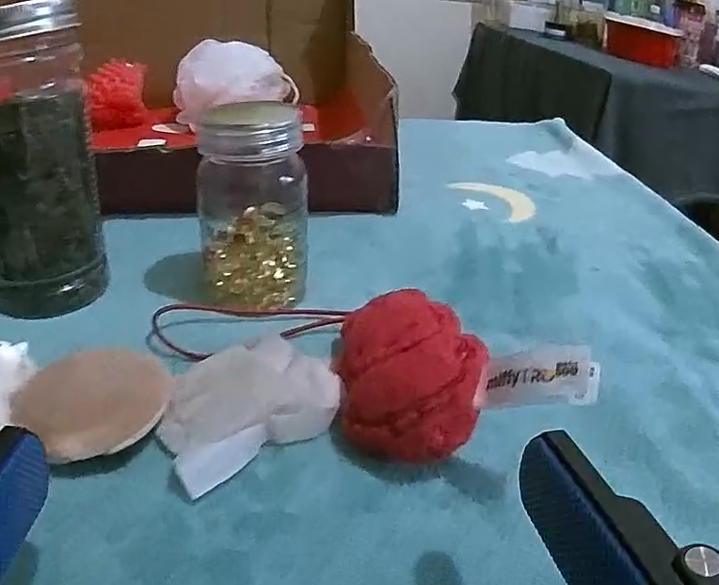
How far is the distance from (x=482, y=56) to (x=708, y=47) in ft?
1.816

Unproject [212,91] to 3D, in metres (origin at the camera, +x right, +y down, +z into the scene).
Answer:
(-0.110, -0.154, 0.417)

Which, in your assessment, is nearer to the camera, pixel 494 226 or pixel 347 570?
pixel 347 570

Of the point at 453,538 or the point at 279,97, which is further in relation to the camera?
the point at 279,97

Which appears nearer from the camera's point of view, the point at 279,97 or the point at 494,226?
the point at 494,226

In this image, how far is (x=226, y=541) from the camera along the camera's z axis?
13.6cm

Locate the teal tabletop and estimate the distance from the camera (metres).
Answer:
[708,282], 0.270 metres

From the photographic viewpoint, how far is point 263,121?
0.651ft

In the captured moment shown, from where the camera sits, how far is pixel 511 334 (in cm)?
22.4

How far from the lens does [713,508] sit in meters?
0.146

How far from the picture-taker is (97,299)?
229mm

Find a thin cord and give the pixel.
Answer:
(242, 311)

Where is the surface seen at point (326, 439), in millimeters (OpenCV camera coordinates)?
(-9, 44, 171)

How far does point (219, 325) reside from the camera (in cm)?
22.0

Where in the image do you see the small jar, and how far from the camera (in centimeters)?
[252, 211], 20.9 centimeters

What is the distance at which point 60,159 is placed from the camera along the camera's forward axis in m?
0.194

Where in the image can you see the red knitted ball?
(407, 371)

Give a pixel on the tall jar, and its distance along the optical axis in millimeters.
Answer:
(26, 159), 183 millimeters

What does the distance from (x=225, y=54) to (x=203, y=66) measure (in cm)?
2.0

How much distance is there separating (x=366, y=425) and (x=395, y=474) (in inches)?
0.66

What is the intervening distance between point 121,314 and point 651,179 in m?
0.824

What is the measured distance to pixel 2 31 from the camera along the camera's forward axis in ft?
0.513
